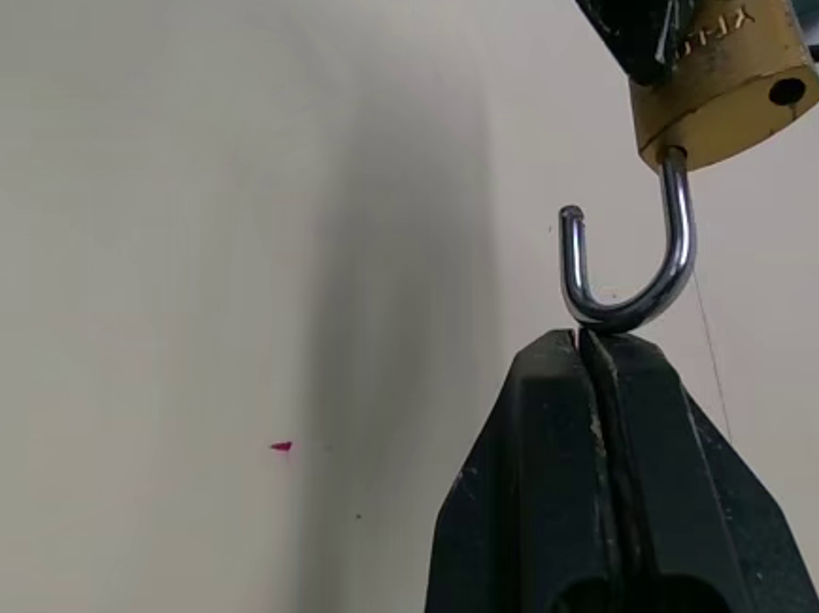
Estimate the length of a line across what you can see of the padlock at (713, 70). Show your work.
Real size ≈ 2.5 cm
Endpoints: (632, 107), (801, 32)
Size in the image = sqrt((801 - 632)^2 + (107 - 32)^2) = 185 px
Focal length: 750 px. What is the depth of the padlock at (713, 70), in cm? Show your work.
Distance from the camera = focal length * real size / size in the image = 750 * 2.5 / 185 = 10.1 cm
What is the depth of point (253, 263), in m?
0.212
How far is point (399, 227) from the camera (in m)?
0.261
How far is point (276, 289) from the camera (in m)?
0.212
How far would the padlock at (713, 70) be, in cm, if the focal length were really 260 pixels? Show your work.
Distance from the camera = focal length * real size / size in the image = 260 * 2.5 / 185 = 3.5 cm
